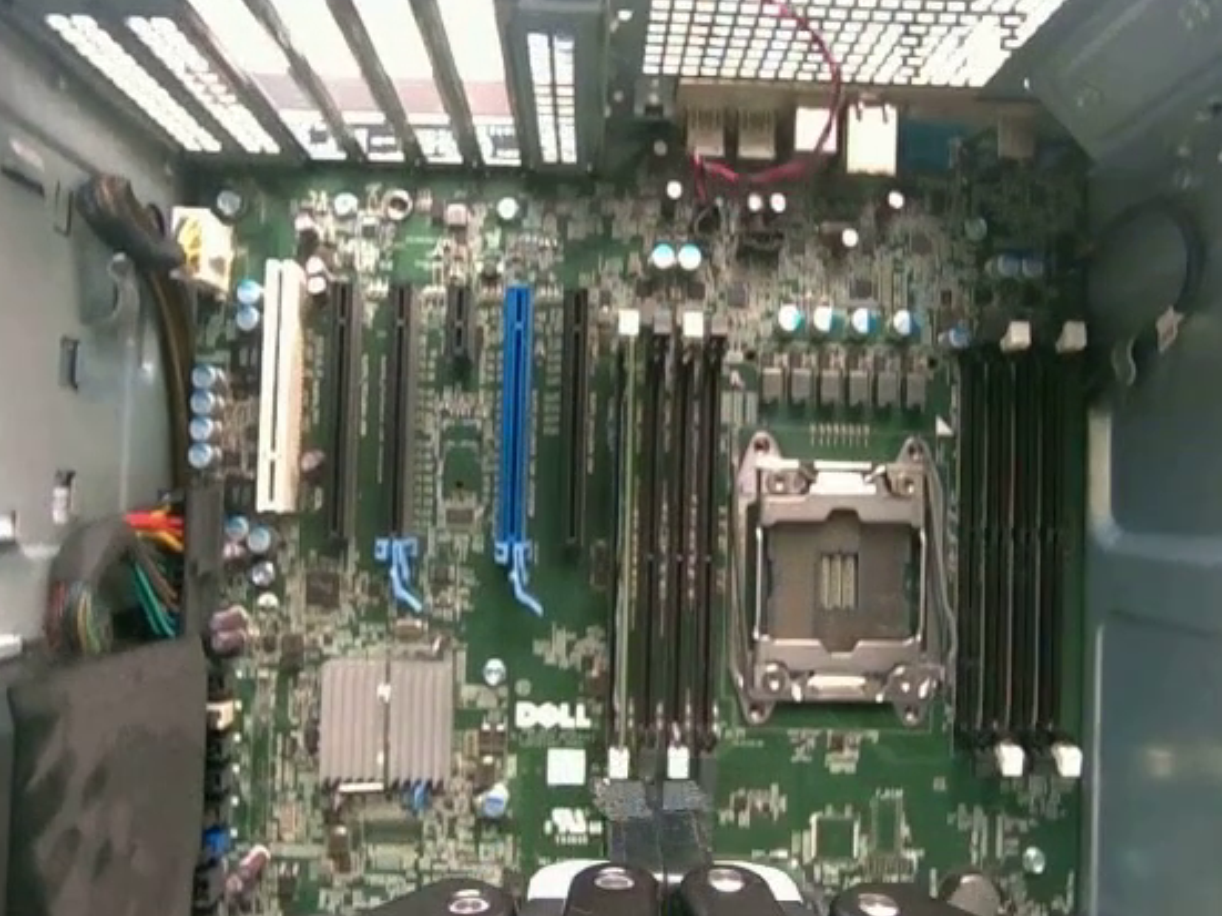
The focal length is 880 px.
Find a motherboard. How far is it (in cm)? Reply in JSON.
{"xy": [657, 495], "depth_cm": 31.1}
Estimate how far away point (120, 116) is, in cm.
27.1
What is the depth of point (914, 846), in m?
0.312
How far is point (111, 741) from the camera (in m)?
0.228
